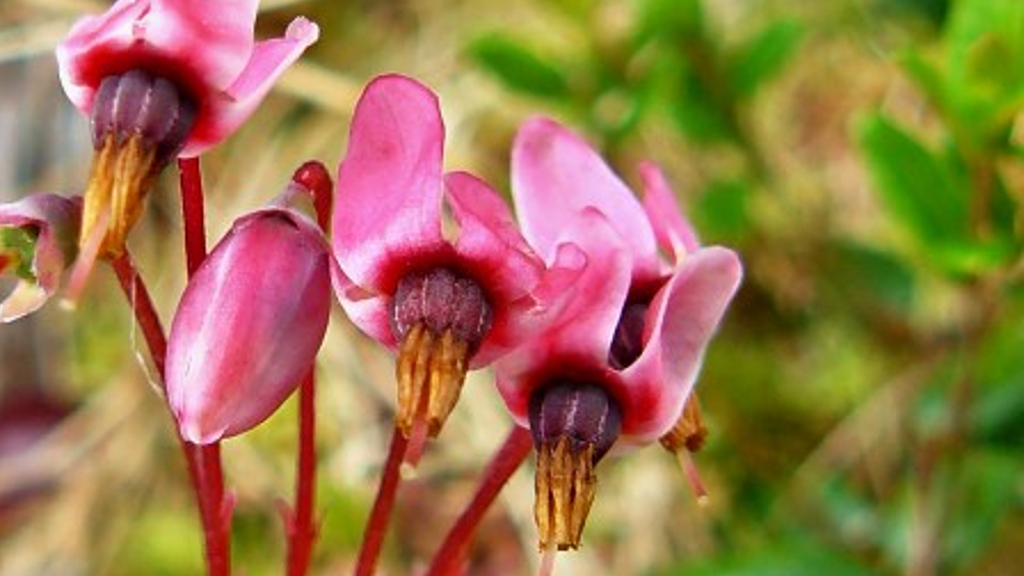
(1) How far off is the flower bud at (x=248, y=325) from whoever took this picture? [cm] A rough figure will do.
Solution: 7 cm
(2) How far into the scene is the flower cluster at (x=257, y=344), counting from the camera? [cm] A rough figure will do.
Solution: 7 cm
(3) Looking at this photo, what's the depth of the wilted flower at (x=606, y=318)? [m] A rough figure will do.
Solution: 0.08 m
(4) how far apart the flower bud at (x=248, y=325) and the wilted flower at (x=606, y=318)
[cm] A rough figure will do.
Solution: 1 cm
